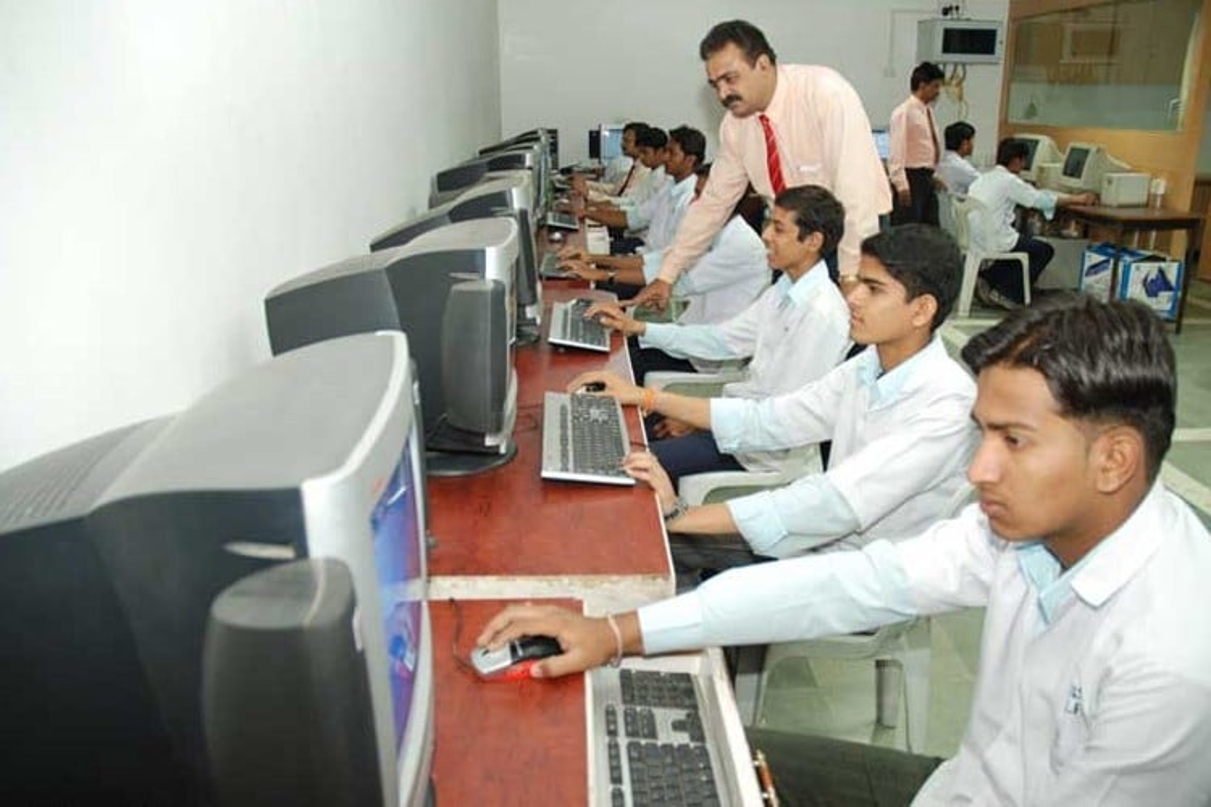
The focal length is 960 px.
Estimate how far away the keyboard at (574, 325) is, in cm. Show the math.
Edges: (548, 329), (610, 329)
True span: about 17.7 cm
Span in the image = 610 - 548 = 62 px
Distance from the camera = focal length * true span / span in the image = 960 * 17.7 / 62 = 274.1 cm
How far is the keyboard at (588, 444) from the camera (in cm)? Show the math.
Edges: (541, 444), (630, 444)
True span: about 16.8 cm
Span in the image = 630 - 541 = 89 px
Distance from the camera = focal length * true span / span in the image = 960 * 16.8 / 89 = 181.2 cm
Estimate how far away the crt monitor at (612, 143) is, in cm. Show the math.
Edges: (610, 124), (611, 160)
True span: about 29.8 cm
Span in the image = sqrt((611 - 610)^2 + (160 - 124)^2) = 36 px
Distance from the camera = focal length * true span / span in the image = 960 * 29.8 / 36 = 794.7 cm
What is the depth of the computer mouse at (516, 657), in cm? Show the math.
Edges: (473, 670), (561, 647)
True span: about 11.0 cm
Span in the image = sqrt((561 - 473)^2 + (670 - 647)^2) = 91 px
Distance from the camera = focal length * true span / span in the image = 960 * 11.0 / 91 = 116.0 cm
